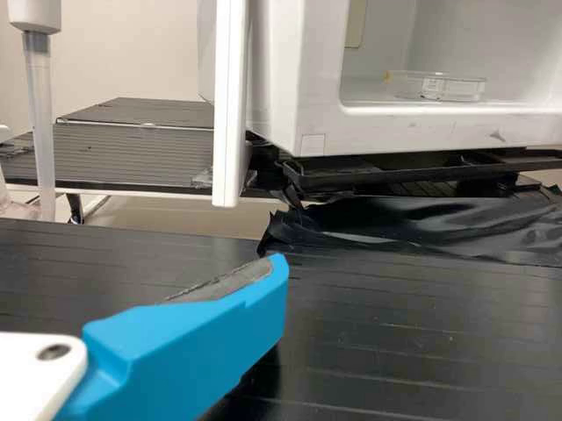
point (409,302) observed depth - 21 centimetres
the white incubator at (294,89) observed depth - 27 centimetres
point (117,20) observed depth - 85 centimetres
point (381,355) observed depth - 17 centimetres
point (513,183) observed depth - 39 centimetres
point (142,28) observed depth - 86 centimetres
